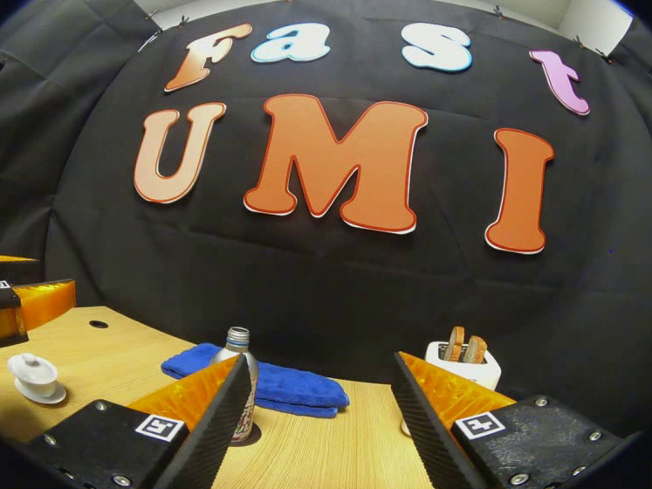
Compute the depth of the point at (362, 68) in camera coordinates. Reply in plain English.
Approximately 58.0 centimeters.
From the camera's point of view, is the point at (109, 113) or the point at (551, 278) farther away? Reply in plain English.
The point at (109, 113) is deeper.
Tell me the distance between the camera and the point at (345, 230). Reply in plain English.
About 54.7 centimeters from the camera.
